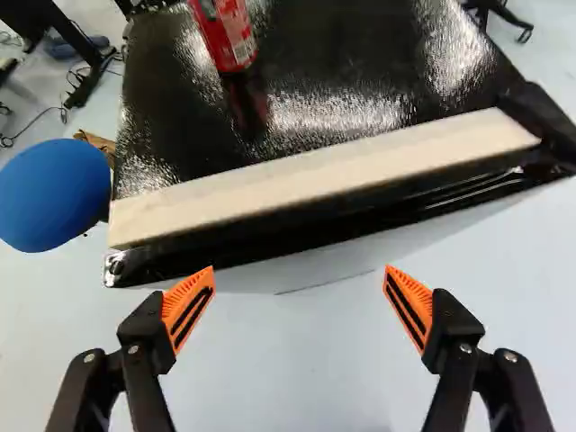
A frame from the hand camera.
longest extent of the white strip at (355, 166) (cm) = 41.9
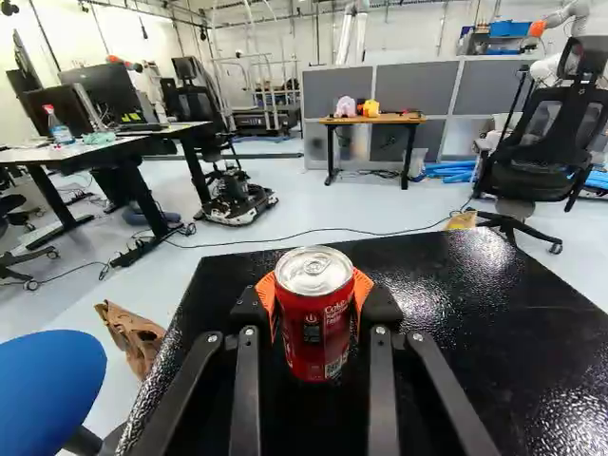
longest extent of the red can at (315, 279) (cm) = 11.1
